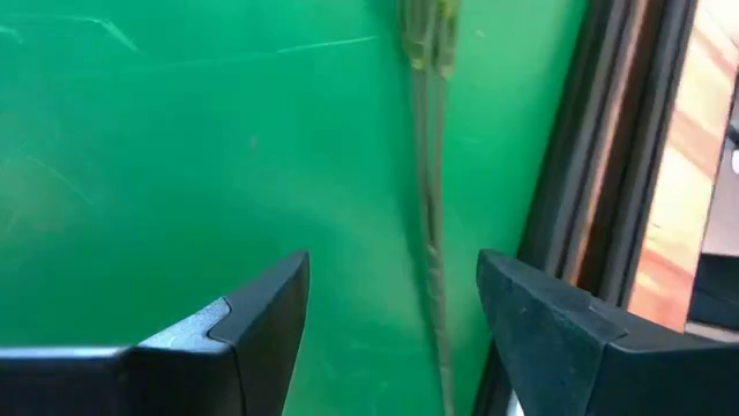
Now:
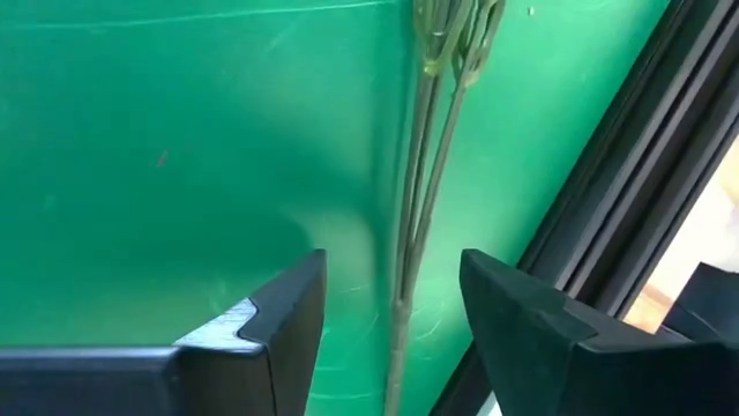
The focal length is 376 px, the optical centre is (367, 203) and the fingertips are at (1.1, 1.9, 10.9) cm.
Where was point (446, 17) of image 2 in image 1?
[421, 29]
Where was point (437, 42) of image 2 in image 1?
[419, 47]
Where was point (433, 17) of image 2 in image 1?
[412, 30]
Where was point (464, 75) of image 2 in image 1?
[441, 68]
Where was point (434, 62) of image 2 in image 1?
[420, 61]
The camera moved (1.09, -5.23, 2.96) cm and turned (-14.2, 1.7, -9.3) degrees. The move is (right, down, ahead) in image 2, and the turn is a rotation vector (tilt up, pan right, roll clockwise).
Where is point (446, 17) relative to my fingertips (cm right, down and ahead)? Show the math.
Match in image 1: (421, 29)
Lens distortion: small
With the camera's turn undone = (421, 29) rotated by (14.2, -1.7, 9.3) degrees = (458, -87)
Disparity in y = -87 − 17 = -104 px
Pixels from centre = -87 − 203 = -290 px
Depth = (focal length × move down − pixels from centre × move ahead) ÷ disparity = (376 × (-5.23) − (-290) × 2.96) ÷ (-104) = (-1966.48 − (-858.4)) ÷ (-104) = -1108.08 ÷ (-104) = 10.7 cm
Right of the camera = (x − centre x) × depth ÷ focal length = (446 − 367) × 10.7 ÷ 376 = 2.2 cm
Down from the camera = (y − centre y) × depth ÷ focal length = (17 − 203) × 10.7 ÷ 376 = -5.3 cm
Offset = (right, down, depth) − fingertips = (2.2, -5.3, 10.7) − (1.1, 1.9, 10.9) = (1.1, -7.2, -0.2) cm
Between the fingers? no
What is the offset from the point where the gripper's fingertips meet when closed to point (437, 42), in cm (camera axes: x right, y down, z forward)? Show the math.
Match in image 1: (419, 47)
Lens distortion: small
With the camera's turn undone = (419, 47) rotated by (14.2, -1.7, 9.3) degrees = (451, -64)
Disparity in y = -64 − 42 = -106 px
Pixels from centre = -64 − 203 = -267 px
Depth = (focal length × move down − pixels from centre × move ahead) ÷ disparity = (376 × (-5.23) − (-267) × 2.96) ÷ (-106) = (-1966.48 − (-790.32)) ÷ (-106) = -1176.16 ÷ (-106) = 11.1 cm
Right of the camera = (x − centre x) × depth ÷ focal length = (437 − 367) × 11.1 ÷ 376 = 2.1 cm
Down from the camera = (y − centre y) × depth ÷ focal length = (42 − 203) × 11.1 ÷ 376 = -4.8 cm
Offset = (right, down, depth) − fingertips = (2.1, -4.8, 11.1) − (1.1, 1.9, 10.9) = (1.0, -6.7, 0.2) cm
Between the fingers? no
